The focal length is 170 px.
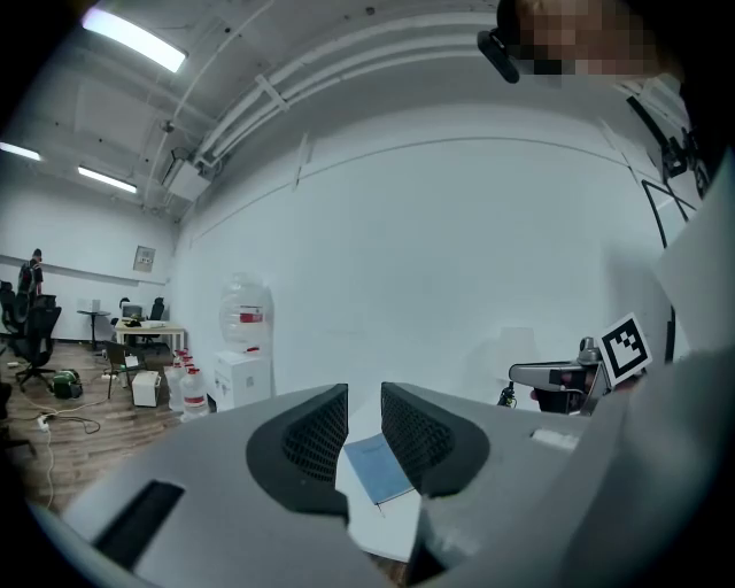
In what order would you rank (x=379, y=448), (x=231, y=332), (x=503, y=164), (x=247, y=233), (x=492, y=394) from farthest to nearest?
(x=247, y=233), (x=231, y=332), (x=503, y=164), (x=492, y=394), (x=379, y=448)

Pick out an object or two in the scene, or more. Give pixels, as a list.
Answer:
- notebook (378, 469)

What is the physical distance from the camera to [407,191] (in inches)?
32.83

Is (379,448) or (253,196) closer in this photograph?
(379,448)

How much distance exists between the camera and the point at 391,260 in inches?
32.36

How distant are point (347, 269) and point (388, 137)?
37.68 inches

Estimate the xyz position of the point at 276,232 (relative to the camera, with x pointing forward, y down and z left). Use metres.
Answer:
(1.199, -0.472, 0.693)

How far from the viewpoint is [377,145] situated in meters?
0.948

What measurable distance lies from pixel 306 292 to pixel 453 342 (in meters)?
0.822

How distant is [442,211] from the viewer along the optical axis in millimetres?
753

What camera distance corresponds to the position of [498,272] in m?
0.632

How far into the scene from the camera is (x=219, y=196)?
6.449ft

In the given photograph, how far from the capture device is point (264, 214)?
4.309 ft

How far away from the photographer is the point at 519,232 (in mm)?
604

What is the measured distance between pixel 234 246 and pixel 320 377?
60.50 inches

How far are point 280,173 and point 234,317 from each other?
133.4cm

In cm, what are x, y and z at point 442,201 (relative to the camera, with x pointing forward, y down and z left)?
(75.7, -45.7, -37.3)
